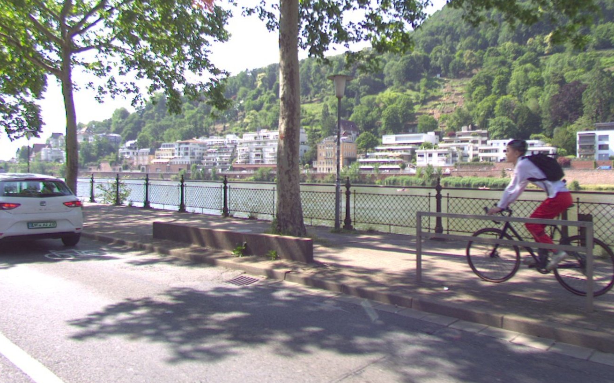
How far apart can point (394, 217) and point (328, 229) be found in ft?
5.22

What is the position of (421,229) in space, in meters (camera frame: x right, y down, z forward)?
(2.58, 0.83, 10.44)

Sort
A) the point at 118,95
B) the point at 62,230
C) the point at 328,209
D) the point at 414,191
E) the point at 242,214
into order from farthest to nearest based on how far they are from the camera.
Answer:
the point at 118,95 > the point at 242,214 > the point at 328,209 > the point at 414,191 > the point at 62,230

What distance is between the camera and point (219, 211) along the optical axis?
50.1 ft

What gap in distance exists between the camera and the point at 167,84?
2104 cm

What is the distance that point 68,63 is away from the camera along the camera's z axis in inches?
707

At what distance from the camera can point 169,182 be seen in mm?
17306

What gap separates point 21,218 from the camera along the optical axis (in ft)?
26.6

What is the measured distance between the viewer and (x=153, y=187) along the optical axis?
59.8 ft

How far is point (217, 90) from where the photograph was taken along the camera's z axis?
21.2m

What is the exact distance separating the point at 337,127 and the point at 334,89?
2.93 ft

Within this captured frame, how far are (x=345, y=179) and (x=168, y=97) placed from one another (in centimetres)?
1331

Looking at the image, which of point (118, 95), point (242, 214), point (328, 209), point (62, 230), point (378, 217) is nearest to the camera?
point (62, 230)

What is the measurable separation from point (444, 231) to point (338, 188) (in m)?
2.73

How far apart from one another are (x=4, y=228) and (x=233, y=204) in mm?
7430

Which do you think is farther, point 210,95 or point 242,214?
point 210,95

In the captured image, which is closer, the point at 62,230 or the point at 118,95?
the point at 62,230

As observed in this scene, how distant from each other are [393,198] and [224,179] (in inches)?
250

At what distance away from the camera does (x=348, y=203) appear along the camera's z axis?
455 inches

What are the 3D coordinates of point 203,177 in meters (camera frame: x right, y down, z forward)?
(-3.40, -0.46, 15.70)

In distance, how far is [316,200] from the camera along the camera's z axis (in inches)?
488

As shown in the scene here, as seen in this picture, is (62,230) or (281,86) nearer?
(62,230)

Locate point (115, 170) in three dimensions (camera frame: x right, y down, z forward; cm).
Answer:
(-802, -87, 2003)
